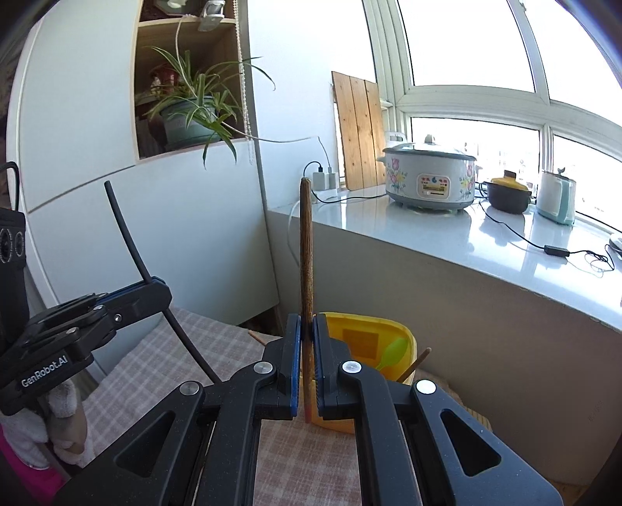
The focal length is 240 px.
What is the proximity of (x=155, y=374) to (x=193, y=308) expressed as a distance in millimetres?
243

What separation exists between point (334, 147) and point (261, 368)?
775 mm

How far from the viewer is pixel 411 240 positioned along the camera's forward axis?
0.377 m

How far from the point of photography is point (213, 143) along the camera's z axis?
50.2 cm

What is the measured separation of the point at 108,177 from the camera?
35.5 centimetres

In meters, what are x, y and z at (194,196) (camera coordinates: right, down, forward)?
(-0.264, -0.147, 0.508)

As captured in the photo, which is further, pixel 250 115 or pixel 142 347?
pixel 250 115

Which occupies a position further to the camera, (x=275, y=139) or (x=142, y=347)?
(x=275, y=139)

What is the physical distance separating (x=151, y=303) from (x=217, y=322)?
1.364 ft

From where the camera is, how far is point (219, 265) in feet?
1.985

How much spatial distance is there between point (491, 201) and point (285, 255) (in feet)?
2.140

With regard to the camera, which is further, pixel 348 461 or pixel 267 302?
pixel 267 302

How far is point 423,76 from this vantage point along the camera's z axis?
2.417ft

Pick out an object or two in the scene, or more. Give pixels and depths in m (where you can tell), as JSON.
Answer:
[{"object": "brown wooden chopstick", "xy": [306, 253]}, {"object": "floral rice cooker", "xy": [428, 179], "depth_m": 0.470}, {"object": "grey counter", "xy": [447, 249], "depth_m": 0.334}, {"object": "yellow plastic tub", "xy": [400, 339], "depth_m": 0.260}, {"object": "potted plant", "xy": [187, 117]}, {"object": "white cabinet", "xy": [77, 240]}]

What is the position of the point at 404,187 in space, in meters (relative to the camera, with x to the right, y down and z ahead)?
(0.236, -0.171, 0.524)

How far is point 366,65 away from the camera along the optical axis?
2.576 feet

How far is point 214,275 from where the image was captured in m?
0.603

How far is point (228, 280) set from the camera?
24.94 inches
